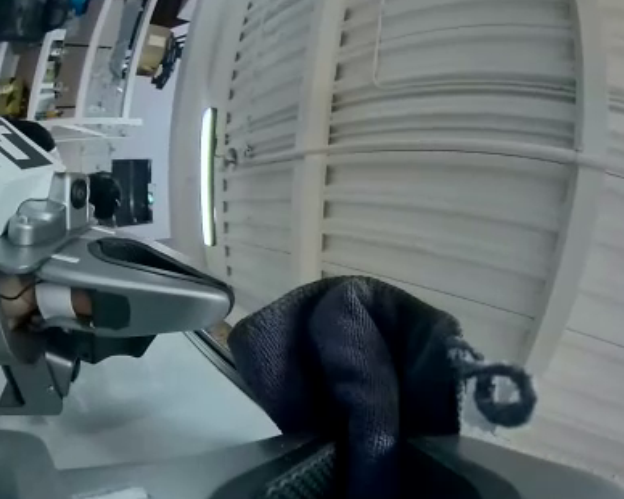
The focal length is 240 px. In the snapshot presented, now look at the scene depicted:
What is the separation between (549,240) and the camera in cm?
70.9

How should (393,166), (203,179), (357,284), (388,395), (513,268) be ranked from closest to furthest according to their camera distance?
(388,395), (357,284), (513,268), (393,166), (203,179)

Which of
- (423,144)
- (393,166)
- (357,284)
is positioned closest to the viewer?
(357,284)

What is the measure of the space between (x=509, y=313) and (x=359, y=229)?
917 millimetres

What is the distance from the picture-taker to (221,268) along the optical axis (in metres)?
2.818

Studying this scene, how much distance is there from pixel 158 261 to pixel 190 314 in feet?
0.215

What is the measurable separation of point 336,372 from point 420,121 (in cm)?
133.5

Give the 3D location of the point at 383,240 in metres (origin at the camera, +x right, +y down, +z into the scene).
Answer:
(0.382, -0.057, 1.305)

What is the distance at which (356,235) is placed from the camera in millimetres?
1438

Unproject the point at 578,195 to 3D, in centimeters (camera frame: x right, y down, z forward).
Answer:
(84.1, -24.3, 52.2)

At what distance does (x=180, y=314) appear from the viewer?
119 mm

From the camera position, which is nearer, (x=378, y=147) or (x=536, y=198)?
(x=536, y=198)

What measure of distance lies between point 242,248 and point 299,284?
1.076m

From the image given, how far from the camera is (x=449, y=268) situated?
40.94 inches

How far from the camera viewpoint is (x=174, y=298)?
0.116 meters

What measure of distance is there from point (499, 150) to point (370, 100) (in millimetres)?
806

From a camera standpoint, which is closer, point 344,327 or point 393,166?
point 344,327

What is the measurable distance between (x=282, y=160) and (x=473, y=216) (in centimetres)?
130.8

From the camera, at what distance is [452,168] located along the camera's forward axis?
1.012 meters

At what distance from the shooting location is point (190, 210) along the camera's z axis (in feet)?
9.280

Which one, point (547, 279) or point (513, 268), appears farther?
point (513, 268)

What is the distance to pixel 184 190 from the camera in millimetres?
2810

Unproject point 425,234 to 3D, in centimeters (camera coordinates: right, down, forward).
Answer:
(54.5, -9.2, 112.5)
